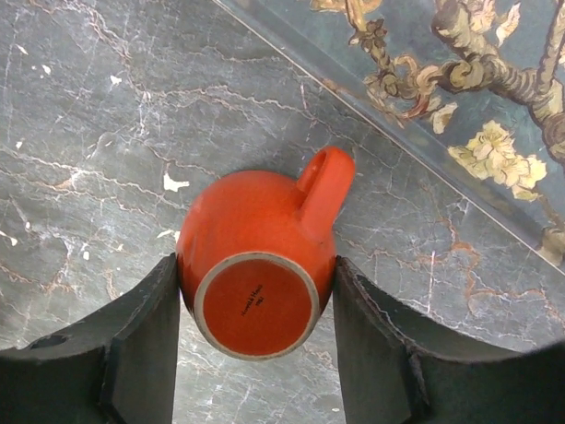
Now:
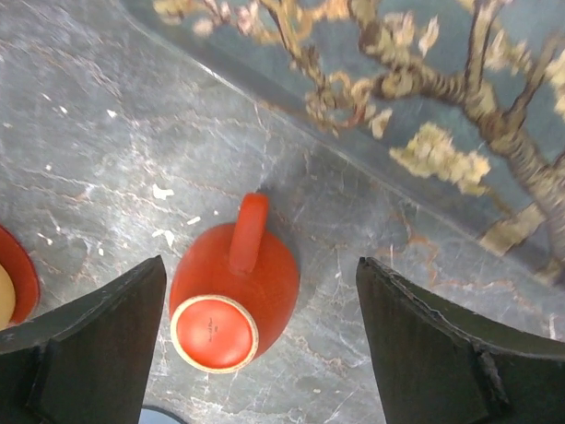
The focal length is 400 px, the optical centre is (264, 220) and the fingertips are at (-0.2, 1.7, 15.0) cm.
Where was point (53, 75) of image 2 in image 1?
[36, 21]
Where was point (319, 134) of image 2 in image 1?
[380, 122]
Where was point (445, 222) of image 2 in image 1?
[495, 228]
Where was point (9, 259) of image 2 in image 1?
out of view
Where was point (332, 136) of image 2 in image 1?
[395, 126]
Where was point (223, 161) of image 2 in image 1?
[256, 150]
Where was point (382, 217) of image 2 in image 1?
[427, 221]
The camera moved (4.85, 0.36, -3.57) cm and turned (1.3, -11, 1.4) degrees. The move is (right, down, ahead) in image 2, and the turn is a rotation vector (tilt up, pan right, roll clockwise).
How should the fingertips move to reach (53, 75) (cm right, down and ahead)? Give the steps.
In image 1: (36, 21)
Lens distortion: small
Corrected for the turn = (36, 21) rotated by (-1.3, 11, -1.4) degrees = (126, 52)
Disparity in x = 126 - 53 = 73 px
Pixels from centre = 126 - 264 = -138 px
Depth = (focal length * move right - pixels from centre * move ahead) / disparity = (400 * 4.85 - (-138) * (-3.57)) / 73 = (1940 - 492.66) / 73 = 1447.34 / 73 = 19.8 cm
Right of the camera = (x - centre x) * depth / focal length = (53 - 264) * 19.8 / 400 = -10.4 cm
Down from the camera = (y - centre y) * depth / focal length = (75 - 220) * 19.8 / 400 = -7.2 cm
Offset = (right, down, depth) - fingertips = (-10.4, -7.2, 19.8) - (-0.2, 1.7, 15.0) = (-10.2, -8.9, 4.8) cm
Between the fingers? no
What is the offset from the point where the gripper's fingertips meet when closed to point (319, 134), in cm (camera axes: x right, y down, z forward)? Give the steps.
In image 1: (380, 122)
Lens distortion: small
Corrected for the turn = (380, 122) rotated by (-1.3, 11, -1.4) degrees = (466, 120)
Disparity in x = 466 - 319 = 147 px
Pixels from centre = 466 - 264 = 202 px
Depth = (focal length * move right - pixels from centre * move ahead) / disparity = (400 * 4.85 - 202 * (-3.57)) / 147 = (1940 - (-721.14)) / 147 = 2661.14 / 147 = 18.1 cm
Right of the camera = (x - centre x) * depth / focal length = (319 - 264) * 18.1 / 400 = 2.5 cm
Down from the camera = (y - centre y) * depth / focal length = (134 - 220) * 18.1 / 400 = -3.9 cm
Offset = (right, down, depth) - fingertips = (2.5, -3.9, 18.1) - (-0.2, 1.7, 15.0) = (2.7, -5.6, 3.1) cm
Between the fingers? no
